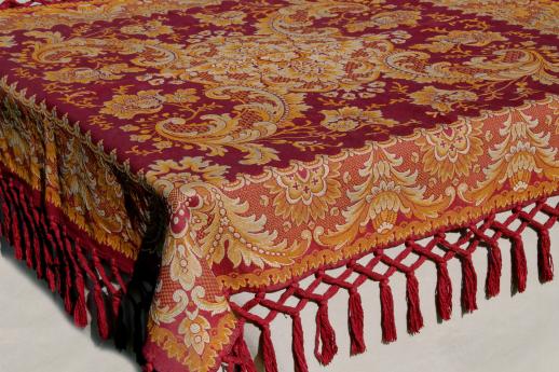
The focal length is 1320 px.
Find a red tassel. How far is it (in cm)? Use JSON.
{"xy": [15, 223], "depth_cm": 215.5}
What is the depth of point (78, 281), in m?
1.949
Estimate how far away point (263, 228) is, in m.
1.728
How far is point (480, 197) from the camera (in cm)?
187.8
